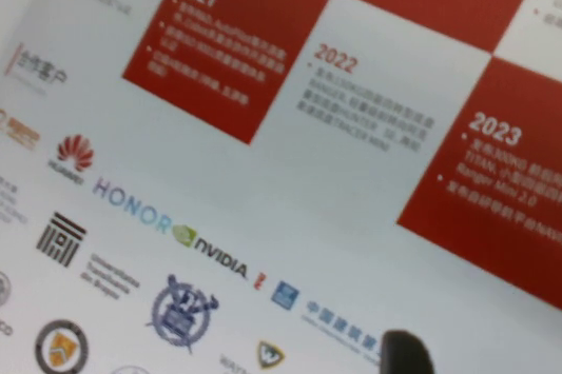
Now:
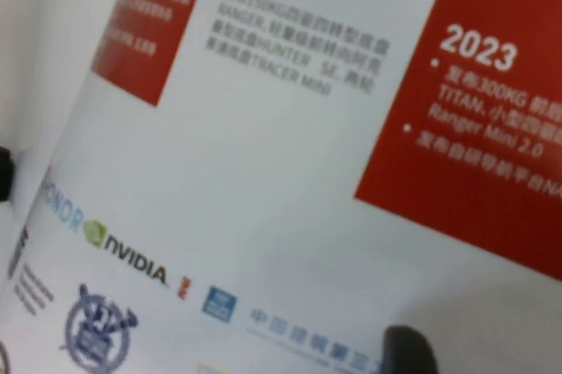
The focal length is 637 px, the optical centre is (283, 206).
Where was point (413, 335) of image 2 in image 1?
on the gripper
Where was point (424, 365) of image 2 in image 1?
on the gripper
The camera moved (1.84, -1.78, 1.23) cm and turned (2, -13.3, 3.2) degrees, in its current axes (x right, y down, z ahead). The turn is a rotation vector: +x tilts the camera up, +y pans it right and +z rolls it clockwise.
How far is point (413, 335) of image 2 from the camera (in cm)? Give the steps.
Same point in image 1: it moves with the camera, so can't triangulate
Depth ≈ 11.2 cm
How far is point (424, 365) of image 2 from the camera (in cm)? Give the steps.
Same point in image 1: it moves with the camera, so can't triangulate
Depth ≈ 10.0 cm
